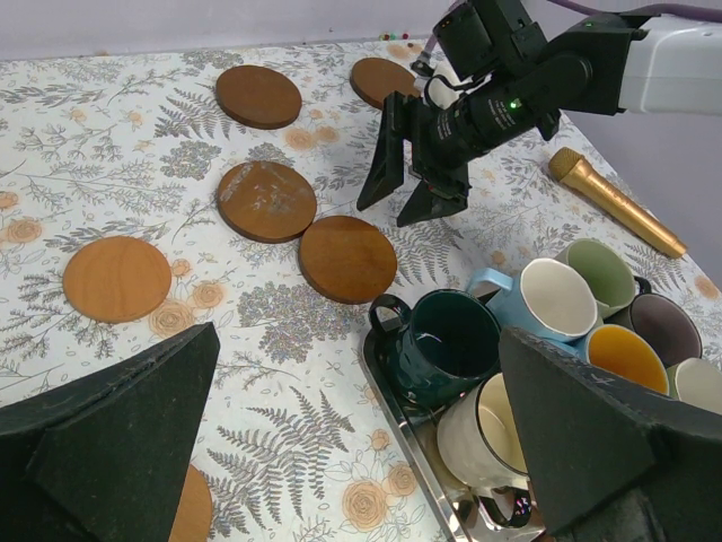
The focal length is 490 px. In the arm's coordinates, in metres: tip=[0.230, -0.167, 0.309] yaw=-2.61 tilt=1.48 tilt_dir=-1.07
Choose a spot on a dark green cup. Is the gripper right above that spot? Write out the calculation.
Dark green cup: pixel (454, 339)
Spot straight below the gripper: (249, 502)
Gap right in the picture ≈ 0.179 m
Gap up in the picture ≈ 0.154 m
Picture right, in the arm's axes = (cos(yaw), sin(yaw)) = (cos(-2.61), sin(-2.61)) = (-0.862, -0.507)
Picture up, in the arm's axes = (-sin(yaw), cos(yaw)) = (0.507, -0.862)
Move = gap right × picture right + gap up × picture up = 0.179 × (-0.862, -0.507) + 0.154 × (0.507, -0.862) = (-0.076, -0.224) m
Goal = tip + move = (0.230, -0.167) + (-0.076, -0.224) = (0.154, -0.391) m
Distance to move = √((-0.076)² + (-0.224)²) = 0.237 m
Lined up (within 0.02 m)? 0.237 ≥ 0.02, so no
